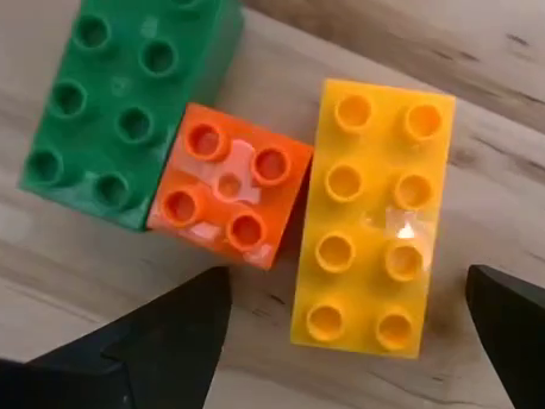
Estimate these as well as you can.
> quick check: gripper to the left of the long green brick at x=125, y=100?
A: No
B: Yes
A: No
> For the long green brick at x=125, y=100 to reach the long yellow brick at x=375, y=214, which vertical direction in the image does it need to move?
A: down
B: up
A: down
> Measured against the long green brick at x=125, y=100, does the small orange cube at x=229, y=196 sit left or right in the frame?
A: right
B: left
A: right
